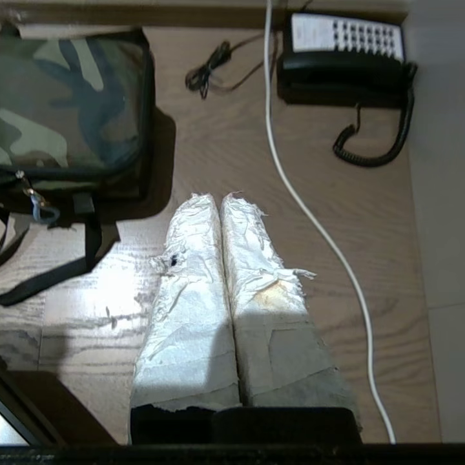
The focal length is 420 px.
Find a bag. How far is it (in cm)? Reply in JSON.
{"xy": [29, 108], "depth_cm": 54.1}
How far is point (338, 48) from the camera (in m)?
0.718
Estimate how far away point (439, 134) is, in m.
0.638
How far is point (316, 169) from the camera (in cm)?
71.8
